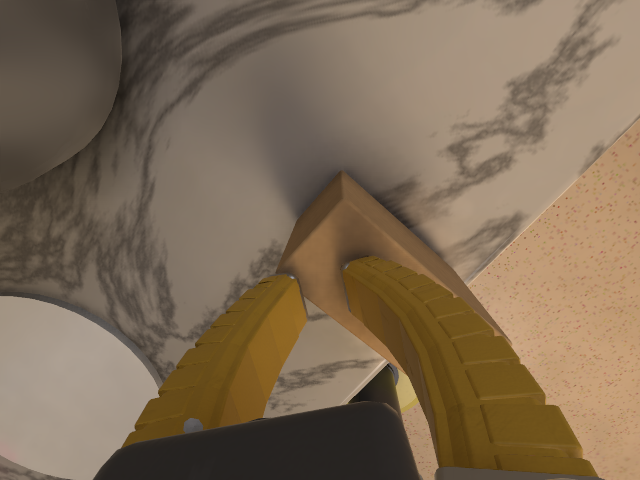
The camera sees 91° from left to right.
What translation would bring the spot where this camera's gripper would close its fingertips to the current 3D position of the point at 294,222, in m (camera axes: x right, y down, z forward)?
(-0.024, -0.042, 0.098)

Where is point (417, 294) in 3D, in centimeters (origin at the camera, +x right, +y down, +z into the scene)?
(3.5, 1.9, 11.2)

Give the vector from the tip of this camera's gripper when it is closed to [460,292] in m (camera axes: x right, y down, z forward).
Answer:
(0.081, 0.004, 0.020)

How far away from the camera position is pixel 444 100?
8.91 inches

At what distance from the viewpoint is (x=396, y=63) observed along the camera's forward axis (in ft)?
0.722

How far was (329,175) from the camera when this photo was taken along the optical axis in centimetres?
25.0

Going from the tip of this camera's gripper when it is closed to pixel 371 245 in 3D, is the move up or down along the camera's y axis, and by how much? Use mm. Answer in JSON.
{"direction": "up", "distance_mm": 25}

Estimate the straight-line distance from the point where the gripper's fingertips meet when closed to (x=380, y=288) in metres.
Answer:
0.045

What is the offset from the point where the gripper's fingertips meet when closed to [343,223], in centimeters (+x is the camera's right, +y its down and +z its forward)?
(0.9, -3.6, -0.8)

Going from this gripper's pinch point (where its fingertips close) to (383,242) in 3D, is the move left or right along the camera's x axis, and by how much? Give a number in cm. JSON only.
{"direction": "right", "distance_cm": 3.0}

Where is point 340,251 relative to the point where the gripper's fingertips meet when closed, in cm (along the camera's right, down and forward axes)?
(0.8, -2.2, -0.3)

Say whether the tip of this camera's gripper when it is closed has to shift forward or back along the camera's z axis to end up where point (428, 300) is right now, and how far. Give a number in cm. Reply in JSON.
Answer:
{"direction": "back", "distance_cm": 6.0}

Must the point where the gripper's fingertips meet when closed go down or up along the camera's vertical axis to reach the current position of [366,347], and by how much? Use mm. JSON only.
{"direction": "down", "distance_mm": 76}

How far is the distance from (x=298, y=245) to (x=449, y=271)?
0.127 meters

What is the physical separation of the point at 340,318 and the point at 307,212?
0.089 meters

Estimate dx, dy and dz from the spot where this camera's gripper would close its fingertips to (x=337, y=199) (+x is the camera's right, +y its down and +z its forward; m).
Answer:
(0.007, -0.048, -0.003)

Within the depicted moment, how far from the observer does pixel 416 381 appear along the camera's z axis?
0.099m

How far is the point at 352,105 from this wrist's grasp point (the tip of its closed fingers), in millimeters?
143

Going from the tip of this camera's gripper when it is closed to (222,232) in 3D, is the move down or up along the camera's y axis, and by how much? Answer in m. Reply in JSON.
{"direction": "up", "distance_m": 0.034}

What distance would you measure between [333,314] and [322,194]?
9.5 cm
